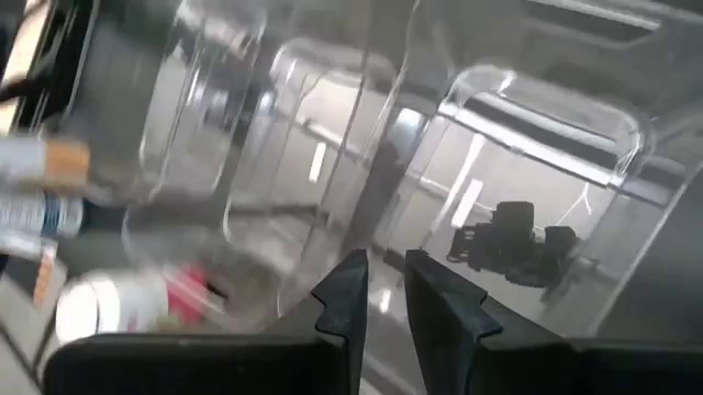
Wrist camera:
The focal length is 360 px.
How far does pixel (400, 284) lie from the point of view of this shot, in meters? Roughly 0.316 meters.
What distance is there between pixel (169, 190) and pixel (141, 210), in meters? Roughly 0.057 meters.
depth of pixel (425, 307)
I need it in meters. Roughly 0.084 meters.
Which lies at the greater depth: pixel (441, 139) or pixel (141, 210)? Pixel (141, 210).
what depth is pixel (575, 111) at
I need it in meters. Roughly 0.267 meters.
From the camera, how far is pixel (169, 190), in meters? Roughly 0.431 meters.
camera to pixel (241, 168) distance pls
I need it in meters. Roughly 0.389 meters.
